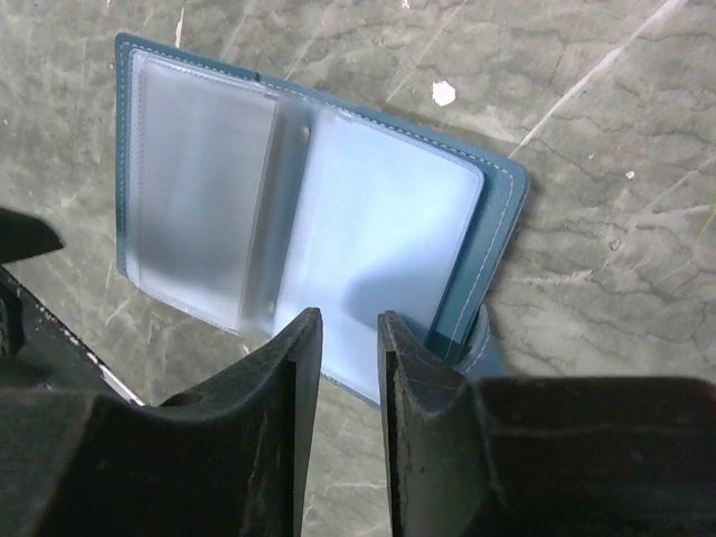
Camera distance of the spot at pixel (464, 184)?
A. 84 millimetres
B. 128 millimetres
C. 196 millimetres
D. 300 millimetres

B

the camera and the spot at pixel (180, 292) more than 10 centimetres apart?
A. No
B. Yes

B

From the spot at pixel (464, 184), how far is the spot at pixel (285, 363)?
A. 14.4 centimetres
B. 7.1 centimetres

B

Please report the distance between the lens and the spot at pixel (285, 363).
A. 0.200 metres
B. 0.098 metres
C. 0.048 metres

B

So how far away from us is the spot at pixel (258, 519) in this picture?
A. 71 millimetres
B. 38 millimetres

A

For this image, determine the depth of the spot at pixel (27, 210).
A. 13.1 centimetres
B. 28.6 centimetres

B

